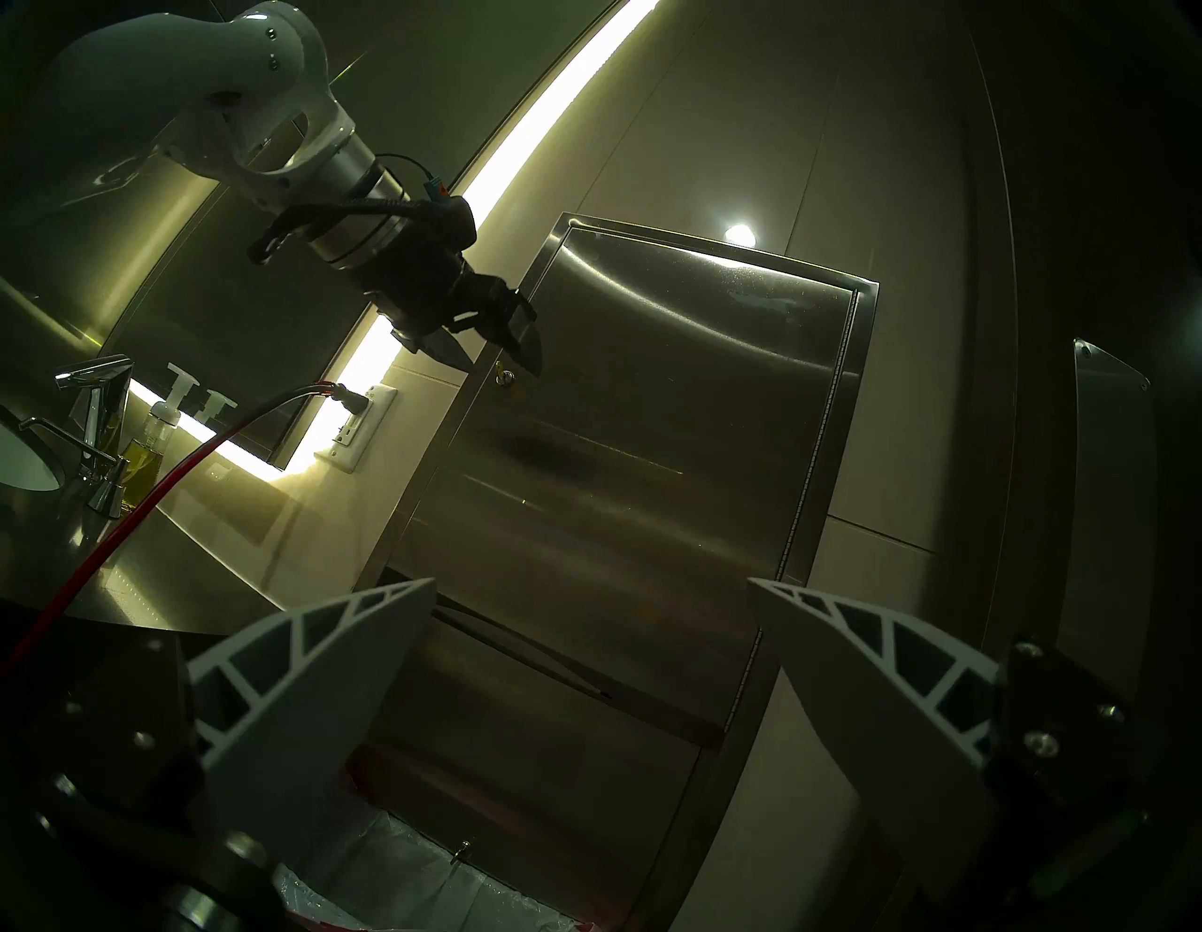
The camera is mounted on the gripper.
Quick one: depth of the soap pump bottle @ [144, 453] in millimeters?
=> 507 millimeters
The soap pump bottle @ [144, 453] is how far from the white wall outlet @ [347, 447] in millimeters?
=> 289 millimeters
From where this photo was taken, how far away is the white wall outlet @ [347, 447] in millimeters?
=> 557 millimeters
